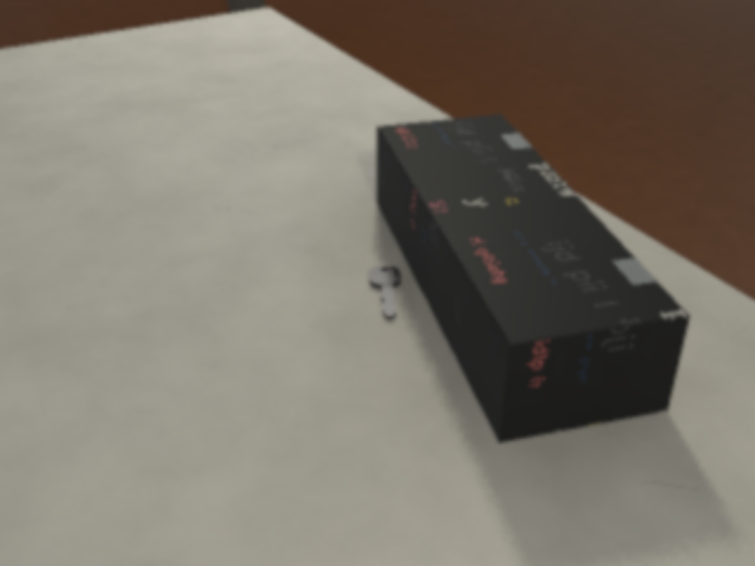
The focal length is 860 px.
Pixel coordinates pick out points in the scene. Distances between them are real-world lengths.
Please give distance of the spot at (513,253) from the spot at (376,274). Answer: 10.7 cm
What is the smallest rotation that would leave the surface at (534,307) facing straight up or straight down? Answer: 0 deg
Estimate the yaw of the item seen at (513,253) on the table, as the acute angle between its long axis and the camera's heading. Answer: 14 deg
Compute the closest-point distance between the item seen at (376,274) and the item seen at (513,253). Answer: 0.7 cm
